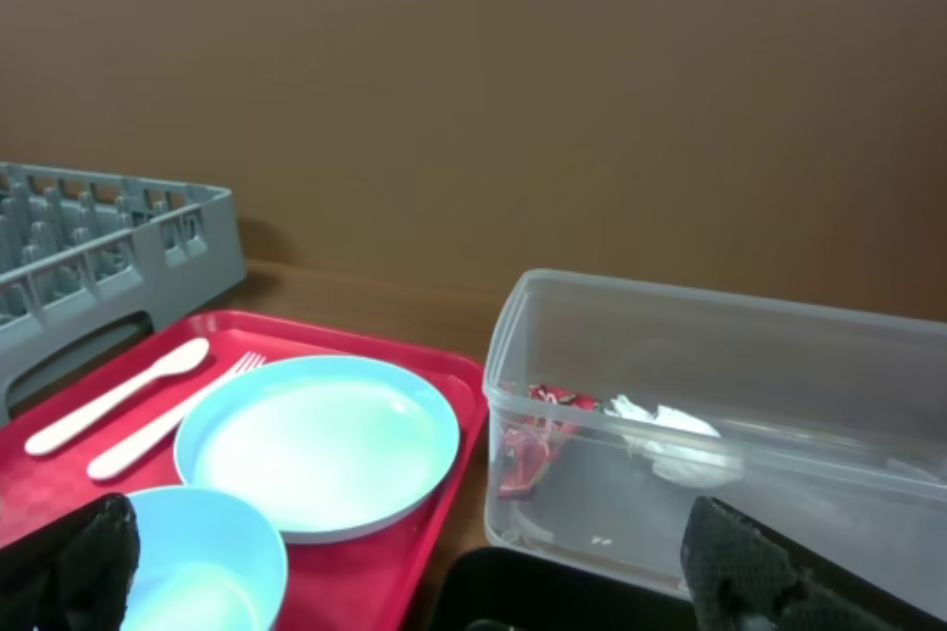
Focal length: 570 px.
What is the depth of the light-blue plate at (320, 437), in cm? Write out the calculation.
Real size ≈ 17.9 cm
Opposite edges: (176, 449), (456, 449)
Size in the image = 456 − 176 = 280 px
Distance from the camera = focal length × real size ÷ size in the image = 570 × 17.9 ÷ 280 = 36.4 cm
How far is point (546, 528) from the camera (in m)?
0.313
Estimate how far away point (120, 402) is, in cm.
41.7
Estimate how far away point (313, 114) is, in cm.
61.8
